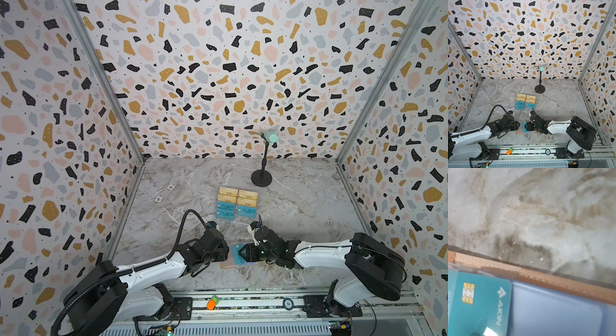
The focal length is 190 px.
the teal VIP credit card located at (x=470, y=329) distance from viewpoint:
10 cm
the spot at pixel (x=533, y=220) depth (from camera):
11 cm
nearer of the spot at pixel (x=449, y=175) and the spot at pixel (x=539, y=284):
the spot at pixel (x=539, y=284)
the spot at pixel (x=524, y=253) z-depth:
11 cm
